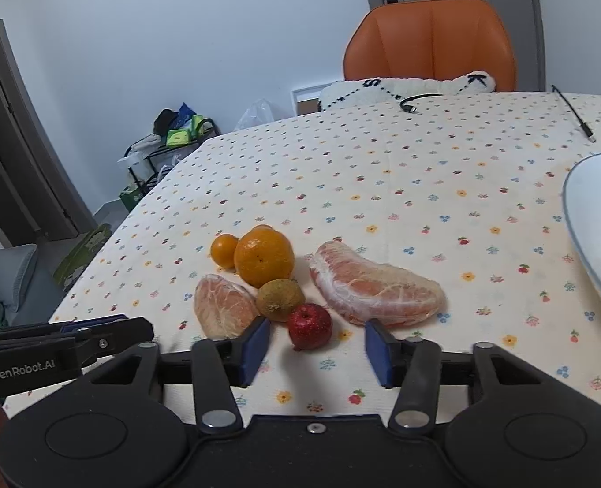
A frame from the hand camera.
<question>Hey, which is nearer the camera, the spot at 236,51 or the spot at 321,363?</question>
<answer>The spot at 321,363</answer>
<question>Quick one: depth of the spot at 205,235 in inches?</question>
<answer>11.8 inches</answer>
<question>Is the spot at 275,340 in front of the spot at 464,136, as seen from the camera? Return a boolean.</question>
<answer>True</answer>
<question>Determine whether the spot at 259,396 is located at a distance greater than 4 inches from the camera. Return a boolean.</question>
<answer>True</answer>
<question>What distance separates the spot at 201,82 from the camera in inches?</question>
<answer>66.6 inches</answer>
